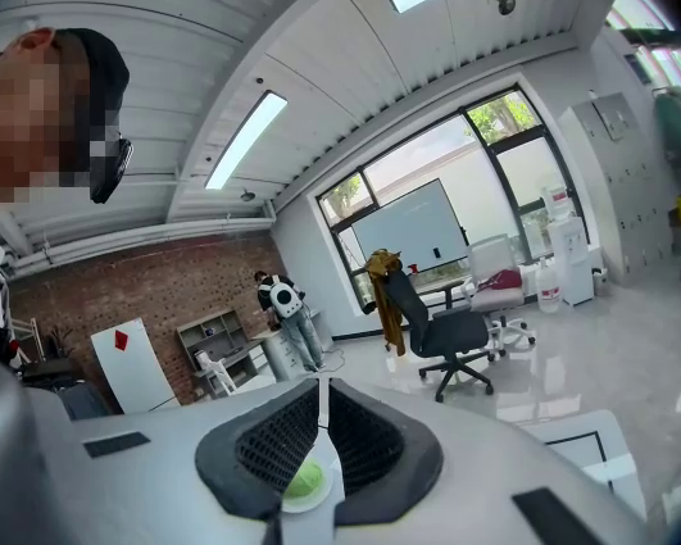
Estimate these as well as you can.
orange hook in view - 0
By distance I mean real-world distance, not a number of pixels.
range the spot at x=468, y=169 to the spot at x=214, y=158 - 3.02 metres
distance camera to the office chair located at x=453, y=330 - 1.17 metres
